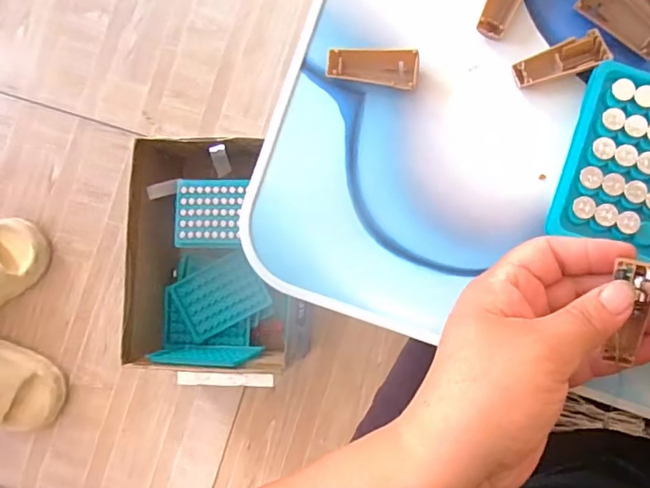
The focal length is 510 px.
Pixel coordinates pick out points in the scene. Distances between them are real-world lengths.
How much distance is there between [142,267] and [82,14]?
479mm

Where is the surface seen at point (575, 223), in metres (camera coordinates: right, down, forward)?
(0.128, -0.010, 0.241)

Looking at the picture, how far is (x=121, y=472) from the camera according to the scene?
0.889 m

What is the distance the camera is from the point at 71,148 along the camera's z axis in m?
0.934

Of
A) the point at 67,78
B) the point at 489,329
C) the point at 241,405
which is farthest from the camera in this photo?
the point at 67,78

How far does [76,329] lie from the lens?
0.911m

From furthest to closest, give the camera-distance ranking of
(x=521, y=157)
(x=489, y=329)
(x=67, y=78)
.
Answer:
(x=67, y=78), (x=521, y=157), (x=489, y=329)

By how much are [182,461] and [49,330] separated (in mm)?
300

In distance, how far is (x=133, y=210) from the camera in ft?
2.474

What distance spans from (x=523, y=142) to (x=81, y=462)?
0.891 meters

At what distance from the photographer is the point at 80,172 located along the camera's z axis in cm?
93.1

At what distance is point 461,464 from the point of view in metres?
0.190

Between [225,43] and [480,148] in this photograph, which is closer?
[480,148]

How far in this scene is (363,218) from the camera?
0.281 meters

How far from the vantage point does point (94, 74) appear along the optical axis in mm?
935

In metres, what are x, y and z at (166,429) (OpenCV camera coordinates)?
(-0.237, 0.290, 0.876)

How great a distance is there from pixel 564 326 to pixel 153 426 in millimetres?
814

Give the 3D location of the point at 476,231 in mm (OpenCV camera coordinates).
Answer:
(83, -7, 267)

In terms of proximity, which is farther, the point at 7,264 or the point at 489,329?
the point at 7,264

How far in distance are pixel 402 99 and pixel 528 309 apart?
133mm

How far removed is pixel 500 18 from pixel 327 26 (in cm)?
9.6

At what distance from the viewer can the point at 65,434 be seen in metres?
0.906

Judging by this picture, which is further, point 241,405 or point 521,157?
point 241,405
